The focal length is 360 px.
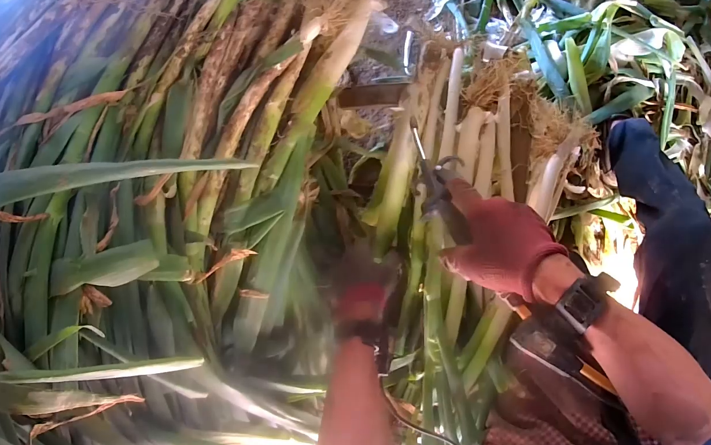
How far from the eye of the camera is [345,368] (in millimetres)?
359

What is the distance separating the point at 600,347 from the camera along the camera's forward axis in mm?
231

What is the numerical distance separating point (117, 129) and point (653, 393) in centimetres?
59.4

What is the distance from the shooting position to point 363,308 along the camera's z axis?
424 millimetres

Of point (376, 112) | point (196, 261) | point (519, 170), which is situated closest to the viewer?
point (196, 261)

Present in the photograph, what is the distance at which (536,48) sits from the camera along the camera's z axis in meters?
0.597

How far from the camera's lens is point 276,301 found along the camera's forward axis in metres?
0.432

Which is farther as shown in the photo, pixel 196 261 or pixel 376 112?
pixel 376 112

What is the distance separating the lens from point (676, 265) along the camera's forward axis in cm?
22.5

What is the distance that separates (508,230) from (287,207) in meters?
0.243

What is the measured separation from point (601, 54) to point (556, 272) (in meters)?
0.514

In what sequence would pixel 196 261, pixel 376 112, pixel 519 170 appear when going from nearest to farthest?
pixel 196 261
pixel 519 170
pixel 376 112

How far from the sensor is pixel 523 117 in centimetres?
43.4

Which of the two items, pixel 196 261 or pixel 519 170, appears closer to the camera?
pixel 196 261

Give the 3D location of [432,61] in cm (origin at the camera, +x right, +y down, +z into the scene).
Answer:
(10.9, -24.4, 48.4)

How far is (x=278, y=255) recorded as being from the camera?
1.363 ft

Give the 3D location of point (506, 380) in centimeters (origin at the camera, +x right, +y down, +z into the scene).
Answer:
(18.7, 19.7, 38.4)

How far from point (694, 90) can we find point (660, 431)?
28.69 inches

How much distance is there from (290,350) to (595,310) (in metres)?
0.371

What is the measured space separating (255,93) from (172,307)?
25.8 centimetres

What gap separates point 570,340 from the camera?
0.821 feet

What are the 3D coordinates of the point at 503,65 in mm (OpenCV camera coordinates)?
(200, -227, 433)
